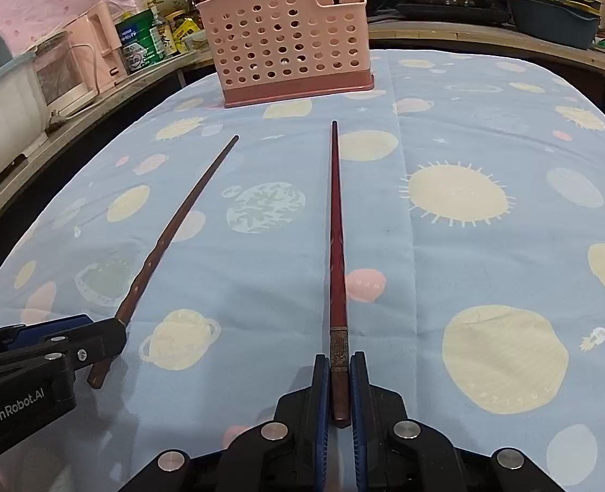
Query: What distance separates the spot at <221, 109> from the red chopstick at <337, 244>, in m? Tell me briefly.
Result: Looks like 0.298 metres.
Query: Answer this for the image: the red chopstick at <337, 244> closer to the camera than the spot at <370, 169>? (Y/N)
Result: Y
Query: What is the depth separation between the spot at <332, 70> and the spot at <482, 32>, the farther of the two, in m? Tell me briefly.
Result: Around 0.162 metres, I think.
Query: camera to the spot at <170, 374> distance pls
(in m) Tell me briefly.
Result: 0.137 metres.
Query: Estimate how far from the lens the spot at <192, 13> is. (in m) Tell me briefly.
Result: Depth: 0.918 metres.
